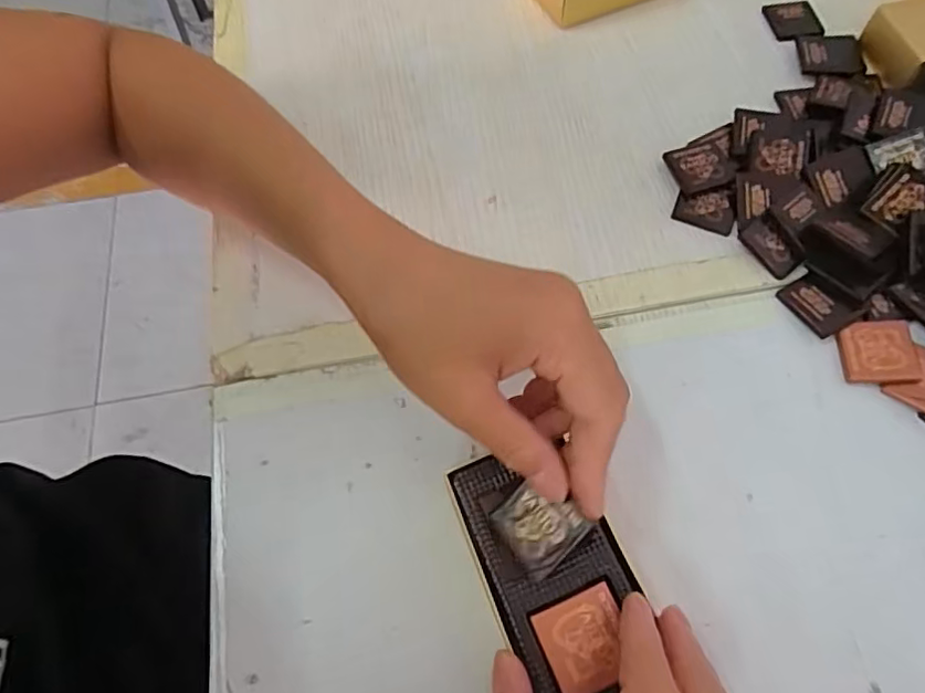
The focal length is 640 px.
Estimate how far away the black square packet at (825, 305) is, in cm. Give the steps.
Endpoints: (796, 279), (847, 326)
True size ≈ 3.6 cm
Apparent size = √((847 − 796)² + (326 − 279)²) = 69 px
Depth = focal length × true size / apparent size = 640 × 3.6 / 69 = 33.4 cm
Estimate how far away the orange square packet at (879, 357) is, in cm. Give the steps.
Endpoints: (838, 352), (918, 352)
True size ≈ 4.0 cm
Apparent size = 918 − 838 = 80 px
Depth = focal length × true size / apparent size = 640 × 4.0 / 80 = 32.0 cm
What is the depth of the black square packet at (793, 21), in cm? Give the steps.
Endpoints: (765, 20), (820, 20)
True size ≈ 3.9 cm
Apparent size = 820 − 765 = 55 px
Depth = focal length × true size / apparent size = 640 × 3.9 / 55 = 45.4 cm
